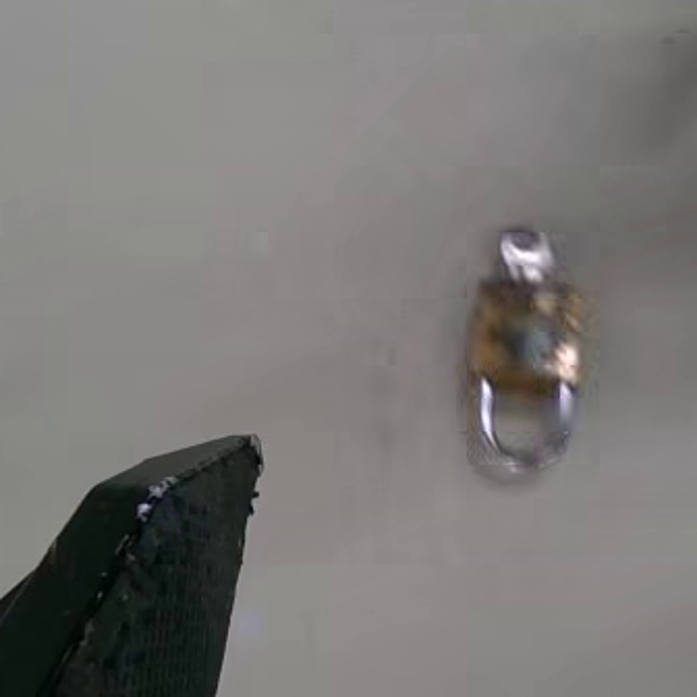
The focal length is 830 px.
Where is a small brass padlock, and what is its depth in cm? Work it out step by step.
Location: (523, 355)
Edges: (469, 351), (579, 351)
Apparent size = 579 - 469 = 110 px
Actual size: about 2.3 cm
Depth = focal length * actual size / apparent size = 830 * 2.3 / 110 = 17.4 cm
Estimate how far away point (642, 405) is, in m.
0.165
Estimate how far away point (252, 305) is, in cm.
17.3
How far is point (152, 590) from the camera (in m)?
0.070
